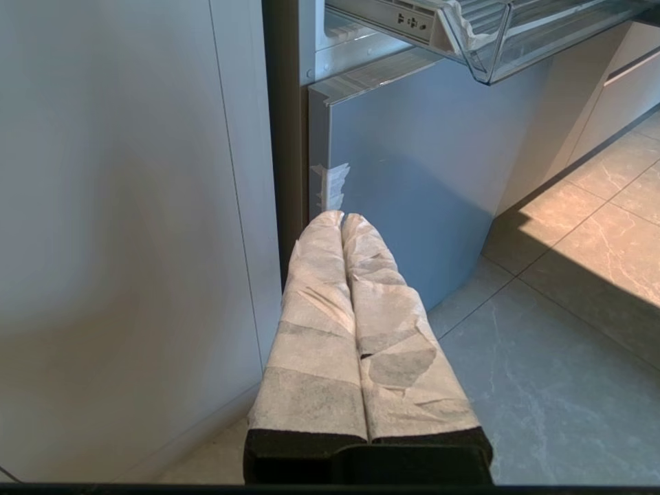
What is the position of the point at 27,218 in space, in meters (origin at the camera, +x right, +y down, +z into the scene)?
(-0.326, -0.031, 0.470)

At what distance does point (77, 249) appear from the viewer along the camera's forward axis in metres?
0.533

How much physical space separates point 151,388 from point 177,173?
0.422m

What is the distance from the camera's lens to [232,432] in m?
1.050

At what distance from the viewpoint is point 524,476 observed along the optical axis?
3.332ft

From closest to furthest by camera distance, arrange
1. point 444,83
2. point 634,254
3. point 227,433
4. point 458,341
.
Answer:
point 444,83 < point 227,433 < point 458,341 < point 634,254

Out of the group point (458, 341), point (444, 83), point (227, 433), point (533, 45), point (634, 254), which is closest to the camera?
point (533, 45)

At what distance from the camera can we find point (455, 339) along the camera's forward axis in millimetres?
1262

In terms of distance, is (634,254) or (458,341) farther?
(634,254)

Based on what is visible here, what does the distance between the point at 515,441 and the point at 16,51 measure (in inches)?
45.78

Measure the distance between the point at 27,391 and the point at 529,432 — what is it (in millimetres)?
1036

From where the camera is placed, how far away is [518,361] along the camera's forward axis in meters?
1.224

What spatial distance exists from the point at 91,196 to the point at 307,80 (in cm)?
31.1

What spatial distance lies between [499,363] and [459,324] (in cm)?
14.3

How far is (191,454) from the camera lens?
1.007 metres

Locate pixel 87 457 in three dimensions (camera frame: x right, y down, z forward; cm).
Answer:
(-42.8, 36.9, 77.2)

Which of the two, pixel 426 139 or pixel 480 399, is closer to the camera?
pixel 426 139

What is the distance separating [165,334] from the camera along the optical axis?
72.8 cm

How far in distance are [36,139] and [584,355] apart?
1318 mm

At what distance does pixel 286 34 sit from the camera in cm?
57.1

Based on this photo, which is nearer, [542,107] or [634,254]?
[542,107]

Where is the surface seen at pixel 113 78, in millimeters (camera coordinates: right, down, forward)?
(-221, -173, 451)

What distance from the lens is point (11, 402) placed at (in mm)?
592
